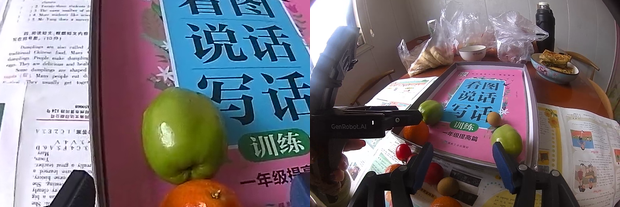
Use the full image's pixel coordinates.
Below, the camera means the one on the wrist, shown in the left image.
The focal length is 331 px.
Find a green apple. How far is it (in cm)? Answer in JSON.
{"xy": [184, 135], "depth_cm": 15.0}
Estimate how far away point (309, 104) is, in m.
0.228
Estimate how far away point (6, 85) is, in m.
0.196
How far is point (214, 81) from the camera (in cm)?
22.2
